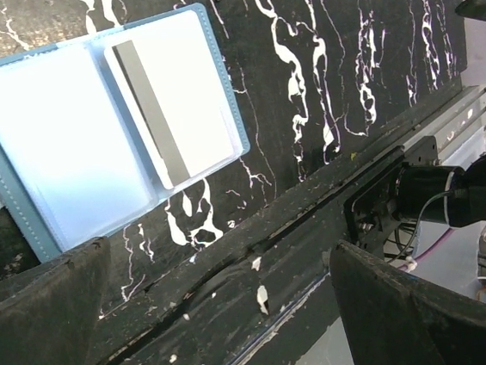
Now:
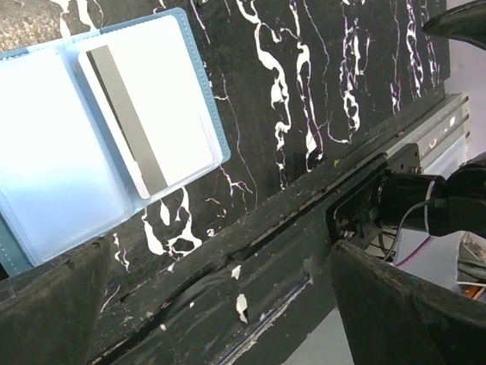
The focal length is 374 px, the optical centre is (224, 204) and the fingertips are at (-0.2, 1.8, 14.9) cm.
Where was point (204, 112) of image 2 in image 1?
[224, 105]
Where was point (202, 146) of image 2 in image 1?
[223, 139]
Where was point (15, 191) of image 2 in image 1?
[46, 183]
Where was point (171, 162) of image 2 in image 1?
[193, 154]
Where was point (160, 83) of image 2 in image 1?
[182, 76]
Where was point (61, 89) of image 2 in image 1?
[88, 83]
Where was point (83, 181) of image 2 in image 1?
[109, 172]
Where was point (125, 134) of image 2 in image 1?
[149, 125]
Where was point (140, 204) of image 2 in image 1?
[164, 195]
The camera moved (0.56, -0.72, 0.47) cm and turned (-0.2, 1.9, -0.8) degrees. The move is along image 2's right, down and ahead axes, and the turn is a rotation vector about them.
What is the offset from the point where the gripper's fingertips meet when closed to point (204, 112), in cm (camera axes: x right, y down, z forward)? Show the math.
Match in image 1: (224, 105)
Lens distortion: small
Corrected for the turn = (224, 105) rotated by (0.2, -1.9, 0.8) degrees = (213, 103)
Shift in x = 213 - 204 = 9 px, too small to triangulate
Depth by eye ≈ 23.6 cm
Right of the camera = (x - centre x) · depth / focal length = (204 - 224) · 23.6 / 374 = -1.3 cm
Down from the camera = (y - centre y) · depth / focal length = (112 - 204) · 23.6 / 374 = -5.8 cm
Offset = (right, down, depth) - fingertips = (-1.3, -5.8, 23.6) - (-0.2, 1.8, 14.9) = (-1.1, -7.6, 8.7) cm
Between the fingers? no
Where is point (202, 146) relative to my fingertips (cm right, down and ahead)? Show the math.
Match in image 1: (223, 139)
Lens distortion: small, but the point shifts too little to triangulate reliably
Depth by eye ≈ 23.8 cm
Right of the camera = (x - centre x) · depth / focal length = (202 - 224) · 23.8 / 374 = -1.4 cm
Down from the camera = (y - centre y) · depth / focal length = (146 - 204) · 23.8 / 374 = -3.7 cm
Offset = (right, down, depth) - fingertips = (-1.4, -3.7, 23.8) - (-0.2, 1.8, 14.9) = (-1.2, -5.5, 8.9) cm
Between the fingers? no
